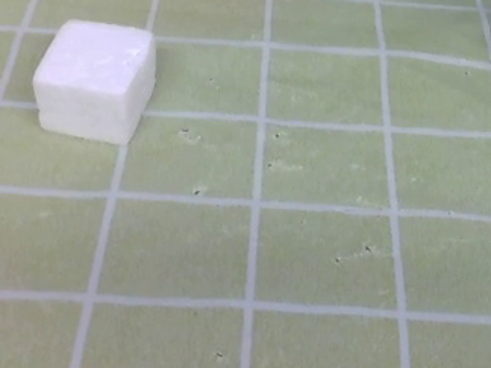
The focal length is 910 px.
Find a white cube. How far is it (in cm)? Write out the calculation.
Pixel: (94, 77)
Opposite edges: (36, 71), (151, 90)
Span in pixels = sqrt((151 - 36)**2 + (90 - 71)**2) = 117 px
Physical span ~ 4.2 cm
Distance = focal length * physical span / span in pixels = 910 * 4.2 / 117 = 32.7 cm
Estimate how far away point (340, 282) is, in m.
0.29
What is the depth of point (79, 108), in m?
0.32
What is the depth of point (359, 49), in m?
0.39
